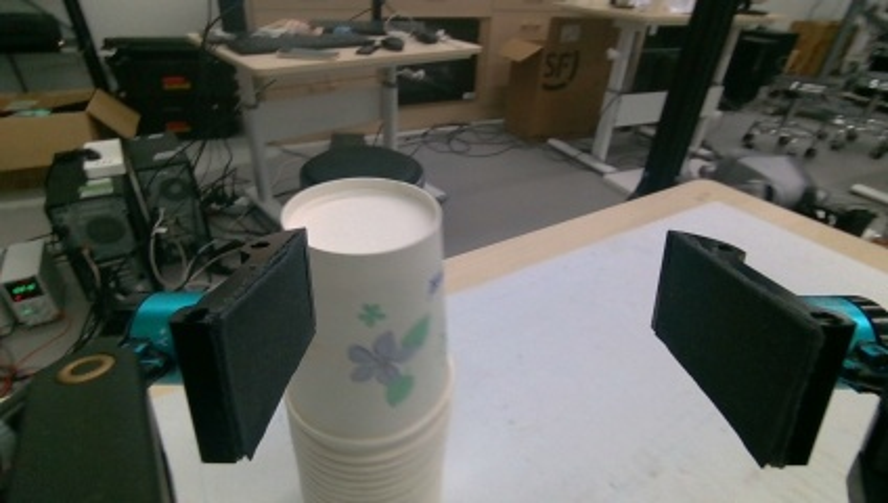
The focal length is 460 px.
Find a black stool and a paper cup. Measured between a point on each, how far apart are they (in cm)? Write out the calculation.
Black stool: at (357, 162), depth ≈ 120.1 cm
Paper cup: at (367, 382), depth ≈ 15.6 cm
Difference in the image plane ≈ 34.6 cm
Depth difference = 120.1 - 15.6 = 104.5 cm
Total distance = √(difference in the image plane² + depth difference²) = √(34.6² + 104.5²) = 110.1 cm
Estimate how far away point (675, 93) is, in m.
1.296
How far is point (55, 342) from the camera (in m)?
1.209
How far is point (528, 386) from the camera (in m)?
0.333
